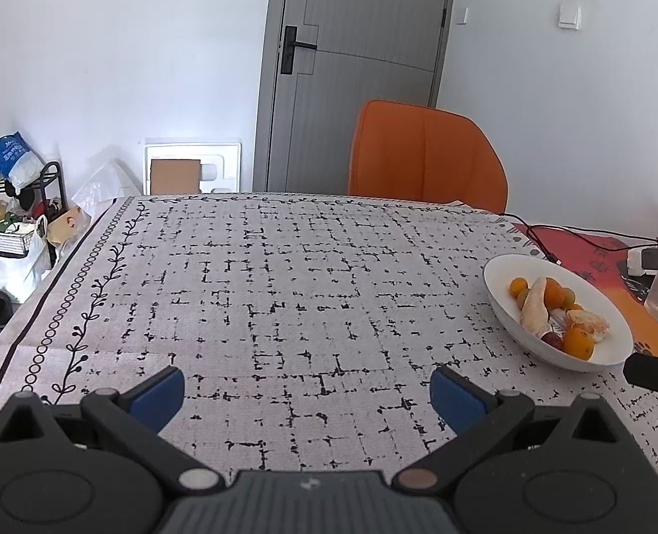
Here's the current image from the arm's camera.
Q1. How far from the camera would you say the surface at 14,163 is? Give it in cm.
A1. 120 centimeters

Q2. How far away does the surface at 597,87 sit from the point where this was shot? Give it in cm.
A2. 81 centimeters

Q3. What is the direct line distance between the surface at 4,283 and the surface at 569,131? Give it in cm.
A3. 227 centimeters

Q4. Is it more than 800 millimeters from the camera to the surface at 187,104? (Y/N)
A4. Y

